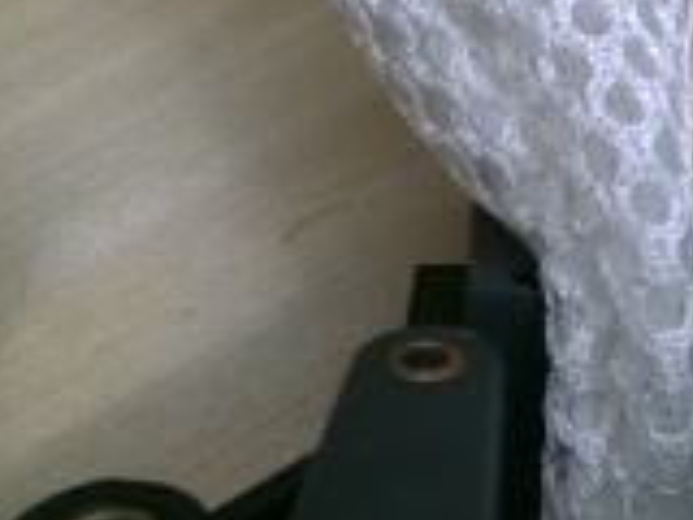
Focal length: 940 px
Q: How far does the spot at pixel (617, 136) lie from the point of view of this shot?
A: 76mm
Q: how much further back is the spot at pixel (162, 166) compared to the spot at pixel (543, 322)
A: 34mm
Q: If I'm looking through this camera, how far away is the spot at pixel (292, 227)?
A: 113mm
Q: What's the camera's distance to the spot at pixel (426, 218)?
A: 114mm
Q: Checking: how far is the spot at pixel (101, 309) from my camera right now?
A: 109mm
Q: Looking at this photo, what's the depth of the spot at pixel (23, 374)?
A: 106mm
